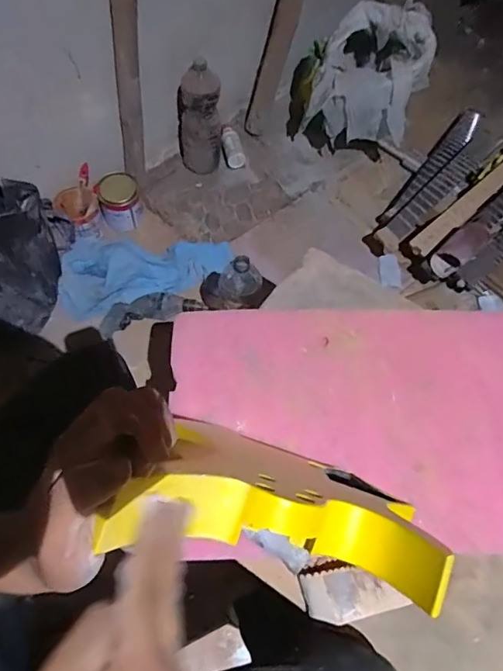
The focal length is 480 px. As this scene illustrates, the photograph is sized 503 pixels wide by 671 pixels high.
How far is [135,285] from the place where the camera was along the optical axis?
3.739ft

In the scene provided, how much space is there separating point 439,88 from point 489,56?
31.2 cm

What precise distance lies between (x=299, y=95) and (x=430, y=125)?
0.482 m

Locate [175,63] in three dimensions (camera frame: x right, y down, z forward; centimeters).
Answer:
(-18.5, -66.0, 116.0)

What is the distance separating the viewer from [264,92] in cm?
136.4

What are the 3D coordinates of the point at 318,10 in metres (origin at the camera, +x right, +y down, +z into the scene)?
(0.198, -0.958, 1.416)

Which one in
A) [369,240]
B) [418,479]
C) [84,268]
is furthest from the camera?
[369,240]

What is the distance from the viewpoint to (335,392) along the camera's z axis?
676mm

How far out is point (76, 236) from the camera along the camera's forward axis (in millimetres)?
1199

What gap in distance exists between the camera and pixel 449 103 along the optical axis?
153.4 centimetres

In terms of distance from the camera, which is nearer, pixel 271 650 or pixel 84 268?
pixel 271 650

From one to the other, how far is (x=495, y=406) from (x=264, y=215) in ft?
2.746

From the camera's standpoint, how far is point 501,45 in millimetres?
1634

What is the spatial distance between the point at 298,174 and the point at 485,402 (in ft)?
2.947

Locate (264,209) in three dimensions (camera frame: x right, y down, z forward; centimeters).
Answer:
(3.6, -35.1, 133.6)

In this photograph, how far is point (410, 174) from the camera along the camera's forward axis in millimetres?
1409

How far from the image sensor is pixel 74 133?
3.577 ft

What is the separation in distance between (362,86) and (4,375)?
3.508 feet

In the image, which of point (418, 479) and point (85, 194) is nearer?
point (418, 479)

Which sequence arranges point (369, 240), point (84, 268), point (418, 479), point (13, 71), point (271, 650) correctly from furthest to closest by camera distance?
point (369, 240) > point (84, 268) > point (13, 71) > point (418, 479) > point (271, 650)

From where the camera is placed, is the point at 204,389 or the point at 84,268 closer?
the point at 204,389

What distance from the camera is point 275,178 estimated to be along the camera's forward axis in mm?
1359

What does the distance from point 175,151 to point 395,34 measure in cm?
63.4
